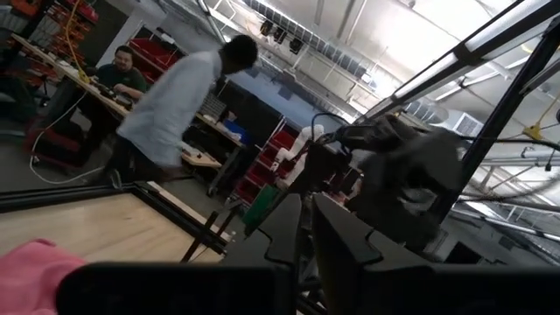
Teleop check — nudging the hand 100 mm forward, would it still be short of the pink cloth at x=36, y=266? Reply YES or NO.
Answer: YES
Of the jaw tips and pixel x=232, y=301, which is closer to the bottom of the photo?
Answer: Pixel x=232, y=301
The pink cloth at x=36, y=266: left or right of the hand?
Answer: Left!
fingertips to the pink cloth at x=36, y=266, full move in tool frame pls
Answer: Left: 326 mm, down: 195 mm and forward: 194 mm
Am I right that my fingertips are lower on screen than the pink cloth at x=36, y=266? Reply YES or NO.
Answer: NO
